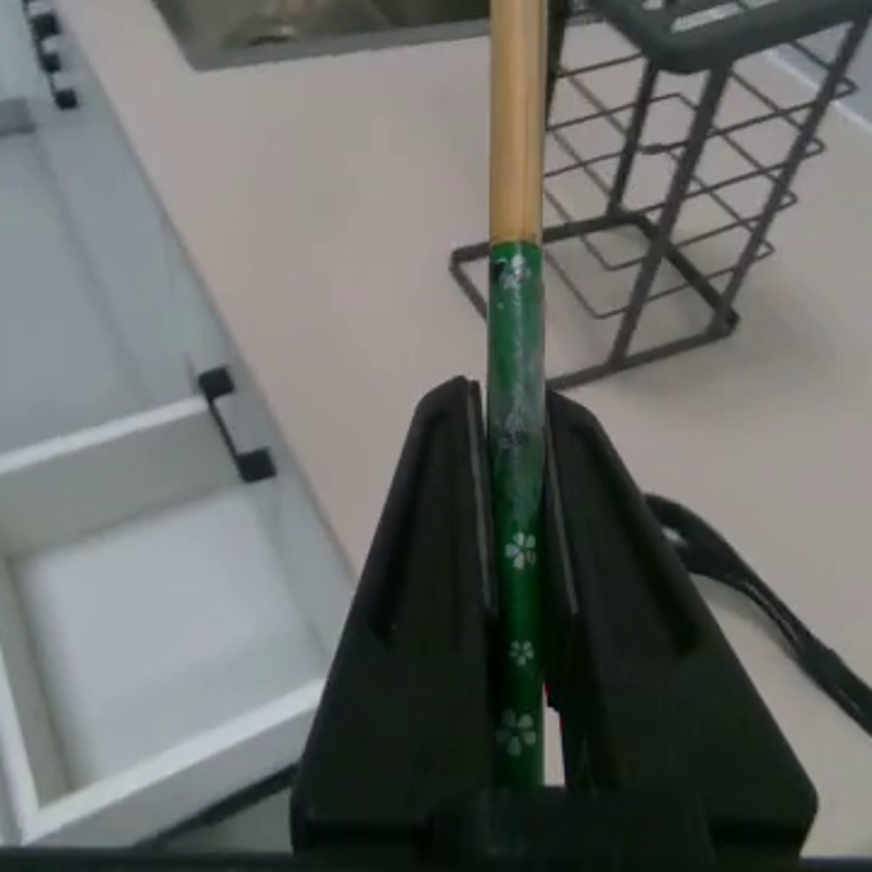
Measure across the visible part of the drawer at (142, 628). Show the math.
True size ≈ 34.5 cm
Edges: (102, 426), (180, 818)
Size in the image = √((180 - 102)² + (818 - 426)²) = 400 px
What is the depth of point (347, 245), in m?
0.511
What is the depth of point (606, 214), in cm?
54.1
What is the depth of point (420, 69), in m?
0.669
